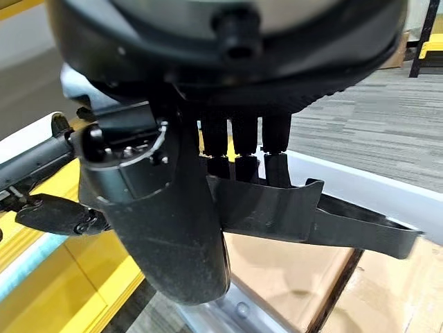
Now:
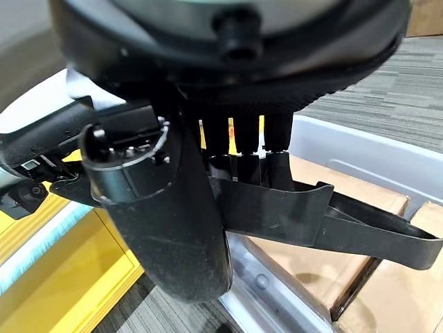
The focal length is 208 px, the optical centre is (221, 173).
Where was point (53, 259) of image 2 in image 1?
[18, 301]
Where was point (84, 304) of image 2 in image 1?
out of view
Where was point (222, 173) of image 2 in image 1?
hidden
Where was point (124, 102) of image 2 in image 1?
moved
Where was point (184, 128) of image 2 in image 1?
on the gripper
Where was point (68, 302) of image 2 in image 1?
out of view
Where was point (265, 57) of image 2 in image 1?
on the gripper
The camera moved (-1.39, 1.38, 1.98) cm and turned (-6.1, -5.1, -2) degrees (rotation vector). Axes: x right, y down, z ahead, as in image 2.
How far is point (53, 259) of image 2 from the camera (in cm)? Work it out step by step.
Same point in image 1: (18, 301)
Lens distortion: small
Without the rotation = (18, 301) rotated by (6.1, 5.1, 2) degrees = (57, 258)
Parallax in x = 57 - 53 = 4 px, too small to triangulate
Depth ~ 78.5 cm
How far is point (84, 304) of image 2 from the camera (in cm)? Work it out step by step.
Same point in image 1: out of view, so can't triangulate
Depth ~ 63.5 cm
